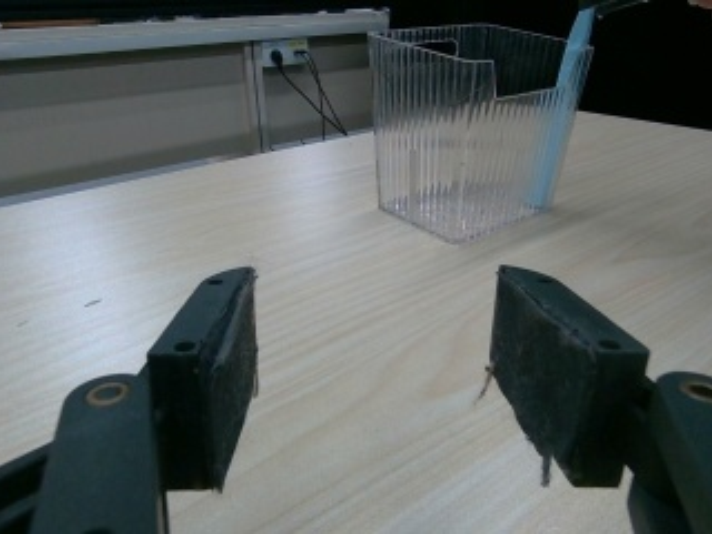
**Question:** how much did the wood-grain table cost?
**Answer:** Can't tell from the photo.

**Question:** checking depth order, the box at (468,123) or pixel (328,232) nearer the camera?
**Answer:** The box at (468,123)

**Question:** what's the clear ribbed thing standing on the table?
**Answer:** It's a see-through plastic bin, open at the top.

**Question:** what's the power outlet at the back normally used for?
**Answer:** Powering plugged-in devices.

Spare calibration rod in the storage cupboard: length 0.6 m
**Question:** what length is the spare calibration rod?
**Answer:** The spare calibration rod is 0.6 m long.

